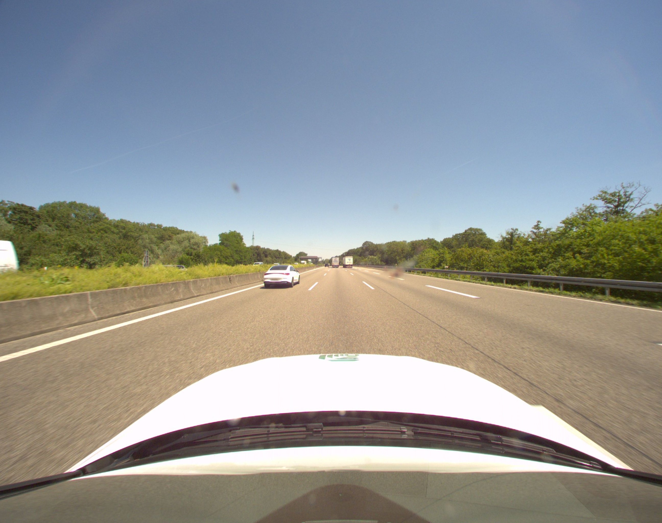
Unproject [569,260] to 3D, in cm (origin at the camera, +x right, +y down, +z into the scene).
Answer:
(1266, 0, 1342)

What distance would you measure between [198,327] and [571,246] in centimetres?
1946

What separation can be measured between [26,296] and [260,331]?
5635mm

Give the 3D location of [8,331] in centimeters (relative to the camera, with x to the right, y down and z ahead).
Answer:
(-689, 149, 521)

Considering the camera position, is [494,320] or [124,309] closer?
[494,320]

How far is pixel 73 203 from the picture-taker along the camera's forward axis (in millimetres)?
75024

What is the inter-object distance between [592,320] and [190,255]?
63374 millimetres

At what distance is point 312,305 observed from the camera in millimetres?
8953

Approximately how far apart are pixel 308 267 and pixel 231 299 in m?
51.5

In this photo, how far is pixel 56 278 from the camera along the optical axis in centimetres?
692

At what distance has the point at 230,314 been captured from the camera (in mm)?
7626

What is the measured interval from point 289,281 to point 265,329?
9.30 metres

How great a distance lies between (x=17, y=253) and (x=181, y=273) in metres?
5.90

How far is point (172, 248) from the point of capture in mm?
79782

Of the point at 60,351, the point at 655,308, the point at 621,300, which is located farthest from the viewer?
the point at 621,300

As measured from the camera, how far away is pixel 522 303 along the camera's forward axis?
352 inches

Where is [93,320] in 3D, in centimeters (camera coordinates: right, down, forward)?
(-681, 168, 695)

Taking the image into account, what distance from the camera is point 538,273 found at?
607 inches

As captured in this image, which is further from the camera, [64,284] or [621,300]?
[621,300]

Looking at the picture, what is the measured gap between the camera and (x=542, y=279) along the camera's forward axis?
497 inches

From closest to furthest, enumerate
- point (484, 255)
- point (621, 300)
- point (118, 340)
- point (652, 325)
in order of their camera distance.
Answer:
point (118, 340) < point (652, 325) < point (621, 300) < point (484, 255)

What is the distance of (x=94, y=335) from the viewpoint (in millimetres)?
5565

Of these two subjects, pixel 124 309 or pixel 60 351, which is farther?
pixel 124 309
